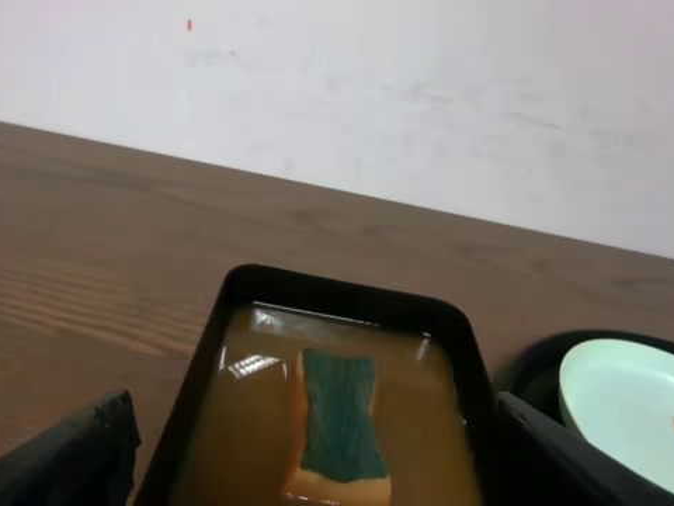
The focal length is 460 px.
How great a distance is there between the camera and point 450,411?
1.043 feet

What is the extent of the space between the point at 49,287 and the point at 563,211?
0.59m

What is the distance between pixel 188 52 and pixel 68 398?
41.5cm

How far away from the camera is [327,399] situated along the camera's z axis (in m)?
0.27

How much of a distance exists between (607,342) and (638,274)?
24.7 cm

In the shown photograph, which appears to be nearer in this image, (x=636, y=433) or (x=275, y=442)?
(x=275, y=442)

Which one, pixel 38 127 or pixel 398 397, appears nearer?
pixel 398 397

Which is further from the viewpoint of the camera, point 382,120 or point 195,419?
point 382,120

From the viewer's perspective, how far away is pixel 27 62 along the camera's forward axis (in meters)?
0.54

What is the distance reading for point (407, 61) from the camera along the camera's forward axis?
0.52 meters

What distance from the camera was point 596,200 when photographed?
60.8cm

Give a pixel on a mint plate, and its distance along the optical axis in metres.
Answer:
(664, 408), 0.363 metres

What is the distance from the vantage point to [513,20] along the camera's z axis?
0.50 meters

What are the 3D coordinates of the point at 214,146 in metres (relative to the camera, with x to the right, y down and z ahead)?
(-0.160, -0.137, 0.582)

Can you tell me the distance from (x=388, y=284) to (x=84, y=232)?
0.29 meters

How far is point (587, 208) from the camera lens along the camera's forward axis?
0.61 meters

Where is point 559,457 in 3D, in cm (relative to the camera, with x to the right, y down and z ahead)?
(3.4, 3.1, 7.1)

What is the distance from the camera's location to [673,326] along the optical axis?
1.606 feet
